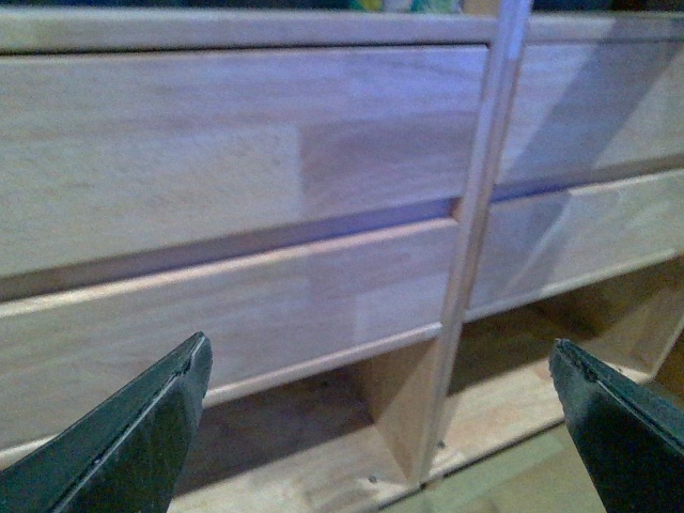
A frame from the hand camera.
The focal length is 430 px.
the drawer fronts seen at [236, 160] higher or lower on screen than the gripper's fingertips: higher
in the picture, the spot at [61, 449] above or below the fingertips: below
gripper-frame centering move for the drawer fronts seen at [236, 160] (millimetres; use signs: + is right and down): -84, 20
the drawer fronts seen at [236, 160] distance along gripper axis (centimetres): 22.4
